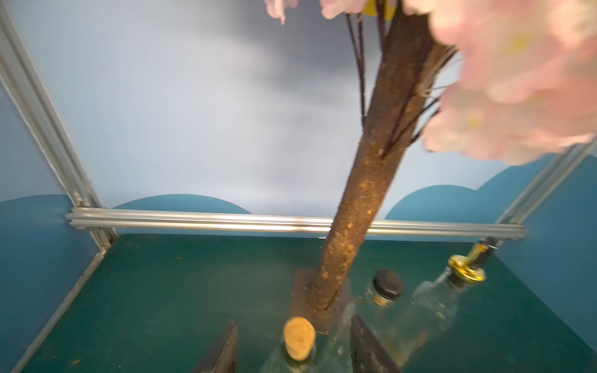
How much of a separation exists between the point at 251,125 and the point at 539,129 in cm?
42.1

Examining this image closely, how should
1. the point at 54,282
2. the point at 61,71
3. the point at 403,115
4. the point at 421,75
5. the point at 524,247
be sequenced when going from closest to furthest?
the point at 421,75 → the point at 403,115 → the point at 61,71 → the point at 54,282 → the point at 524,247

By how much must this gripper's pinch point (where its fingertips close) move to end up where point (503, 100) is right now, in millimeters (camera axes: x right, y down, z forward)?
(83, -89, -12)

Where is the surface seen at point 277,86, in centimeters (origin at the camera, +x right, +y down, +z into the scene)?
(-3.3, -20.7, 39.9)

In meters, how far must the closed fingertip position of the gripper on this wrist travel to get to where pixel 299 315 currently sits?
0.383

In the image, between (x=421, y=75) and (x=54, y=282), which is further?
(x=54, y=282)

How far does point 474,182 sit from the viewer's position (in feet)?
1.963

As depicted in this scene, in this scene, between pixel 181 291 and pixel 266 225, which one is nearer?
pixel 181 291

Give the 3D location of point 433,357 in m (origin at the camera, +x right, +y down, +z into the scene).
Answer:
(0.278, 0.288, 0.415)

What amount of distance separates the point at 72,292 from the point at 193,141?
364 millimetres

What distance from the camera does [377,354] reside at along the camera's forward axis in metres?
0.070

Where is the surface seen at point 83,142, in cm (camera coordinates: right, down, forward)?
(-43.2, -11.6, 42.8)

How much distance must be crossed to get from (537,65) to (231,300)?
490mm

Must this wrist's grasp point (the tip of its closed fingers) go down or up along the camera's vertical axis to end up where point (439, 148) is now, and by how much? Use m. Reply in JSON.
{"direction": "up", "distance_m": 0.079}

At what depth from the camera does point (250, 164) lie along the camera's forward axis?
1.612 ft

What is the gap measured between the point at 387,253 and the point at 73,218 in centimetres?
77.0

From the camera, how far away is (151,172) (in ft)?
1.564

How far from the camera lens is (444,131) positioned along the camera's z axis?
111 mm

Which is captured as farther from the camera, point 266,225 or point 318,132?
point 266,225

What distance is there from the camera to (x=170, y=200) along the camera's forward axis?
523 mm

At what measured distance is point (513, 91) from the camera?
0.080 meters

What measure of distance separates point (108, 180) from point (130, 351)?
34.3cm

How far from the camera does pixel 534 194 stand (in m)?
0.590

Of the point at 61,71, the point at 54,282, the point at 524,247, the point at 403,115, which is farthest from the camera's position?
the point at 524,247

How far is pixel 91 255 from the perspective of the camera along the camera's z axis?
51.1 cm

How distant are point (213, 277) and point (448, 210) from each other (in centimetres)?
68.7

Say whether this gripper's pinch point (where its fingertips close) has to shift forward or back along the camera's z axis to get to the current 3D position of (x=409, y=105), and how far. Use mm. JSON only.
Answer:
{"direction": "forward", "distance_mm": 105}
